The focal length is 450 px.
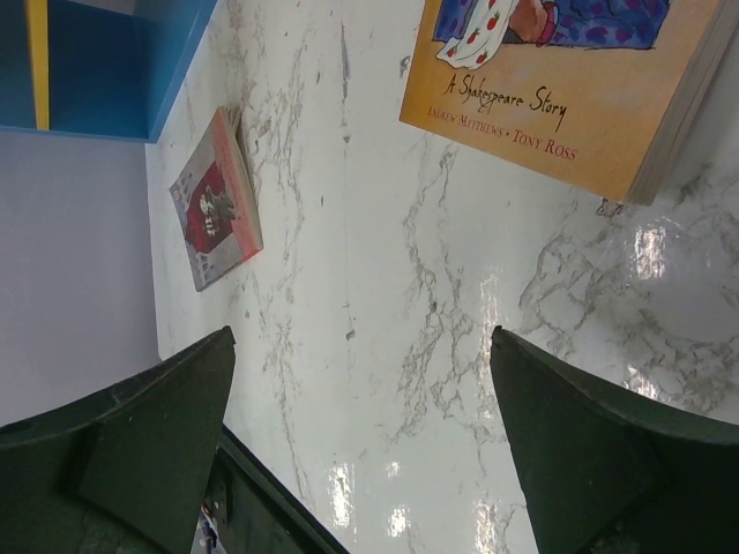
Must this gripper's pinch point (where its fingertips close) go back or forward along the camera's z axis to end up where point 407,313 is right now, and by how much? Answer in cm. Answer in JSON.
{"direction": "forward", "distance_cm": 8.7}

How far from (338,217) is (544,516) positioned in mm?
209

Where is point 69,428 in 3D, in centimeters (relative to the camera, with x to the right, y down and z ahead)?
(-4.9, 2.5, 7.3)

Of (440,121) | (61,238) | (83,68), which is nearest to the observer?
(440,121)

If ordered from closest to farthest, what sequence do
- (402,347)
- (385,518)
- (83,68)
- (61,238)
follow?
(402,347) < (385,518) < (83,68) < (61,238)

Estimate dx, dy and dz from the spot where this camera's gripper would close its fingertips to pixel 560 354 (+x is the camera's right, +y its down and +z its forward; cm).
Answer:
(7.4, 0.8, 1.9)

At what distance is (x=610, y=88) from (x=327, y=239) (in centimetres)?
19.5

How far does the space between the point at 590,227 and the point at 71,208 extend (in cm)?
78.9

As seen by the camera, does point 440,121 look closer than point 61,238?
Yes

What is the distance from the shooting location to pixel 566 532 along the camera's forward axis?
93mm

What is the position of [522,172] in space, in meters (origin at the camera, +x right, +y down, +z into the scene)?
(0.060, -0.041, 0.174)

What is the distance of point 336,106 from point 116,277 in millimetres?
643

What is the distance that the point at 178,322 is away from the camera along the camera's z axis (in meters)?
0.636

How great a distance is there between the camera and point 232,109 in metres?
0.410

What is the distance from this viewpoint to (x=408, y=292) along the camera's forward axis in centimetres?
23.4

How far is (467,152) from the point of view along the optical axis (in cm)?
19.6

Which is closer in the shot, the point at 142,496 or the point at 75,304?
the point at 142,496

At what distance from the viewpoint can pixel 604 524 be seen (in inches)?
3.09

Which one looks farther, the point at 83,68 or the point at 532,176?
the point at 83,68

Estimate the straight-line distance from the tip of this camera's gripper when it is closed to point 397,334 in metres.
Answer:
0.097

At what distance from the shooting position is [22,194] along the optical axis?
67.6 cm

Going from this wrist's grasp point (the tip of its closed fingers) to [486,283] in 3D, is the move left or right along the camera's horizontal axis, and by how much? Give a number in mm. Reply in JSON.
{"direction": "right", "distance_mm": 53}

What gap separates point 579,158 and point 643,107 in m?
0.021

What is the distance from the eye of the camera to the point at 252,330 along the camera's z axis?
0.412 meters

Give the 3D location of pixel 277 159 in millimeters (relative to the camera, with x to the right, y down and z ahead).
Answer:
(-68, -90, 344)

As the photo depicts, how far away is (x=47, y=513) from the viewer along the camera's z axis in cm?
6.3

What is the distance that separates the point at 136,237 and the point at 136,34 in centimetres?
31.5
